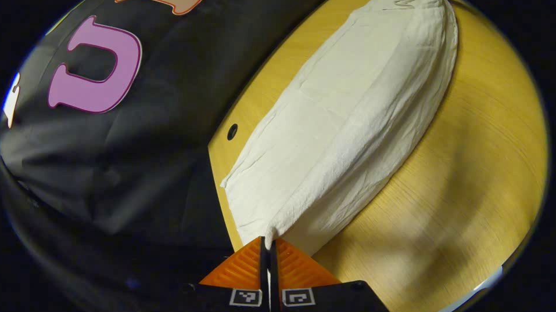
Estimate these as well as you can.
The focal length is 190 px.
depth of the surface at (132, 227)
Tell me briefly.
Close to 47.9 centimeters.
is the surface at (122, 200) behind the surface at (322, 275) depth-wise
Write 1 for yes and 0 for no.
1
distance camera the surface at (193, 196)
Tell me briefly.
It's about 64.9 centimeters away.
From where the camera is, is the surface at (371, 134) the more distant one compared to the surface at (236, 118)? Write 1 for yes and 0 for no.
0
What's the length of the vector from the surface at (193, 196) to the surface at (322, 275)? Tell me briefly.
They're about 67.0 centimeters apart.
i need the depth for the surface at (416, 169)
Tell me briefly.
Maybe 15.6 centimeters.
